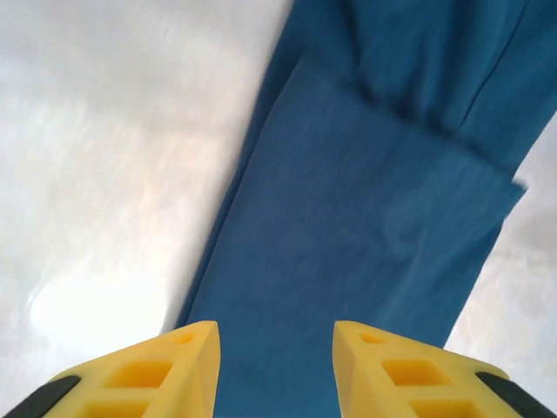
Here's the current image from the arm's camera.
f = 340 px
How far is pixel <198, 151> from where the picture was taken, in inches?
around 6.5 in
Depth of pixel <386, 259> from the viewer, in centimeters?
around 22.4 cm
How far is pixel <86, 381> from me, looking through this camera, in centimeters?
around 6.2 cm
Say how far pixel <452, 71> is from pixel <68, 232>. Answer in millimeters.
around 225 mm
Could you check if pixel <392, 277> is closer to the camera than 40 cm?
yes
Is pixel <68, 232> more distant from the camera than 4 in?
yes
